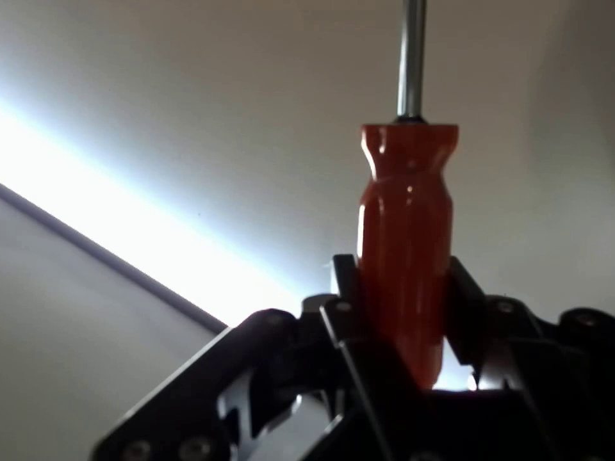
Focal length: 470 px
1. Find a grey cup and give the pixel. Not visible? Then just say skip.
skip
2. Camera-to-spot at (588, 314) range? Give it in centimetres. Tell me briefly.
Depth: 11.9 cm.
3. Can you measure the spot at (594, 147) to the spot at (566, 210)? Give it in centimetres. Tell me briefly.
I'd say 4.9 cm.
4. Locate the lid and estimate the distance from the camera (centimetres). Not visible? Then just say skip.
skip
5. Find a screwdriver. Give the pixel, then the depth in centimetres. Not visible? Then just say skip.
(408, 166), 14.3 cm
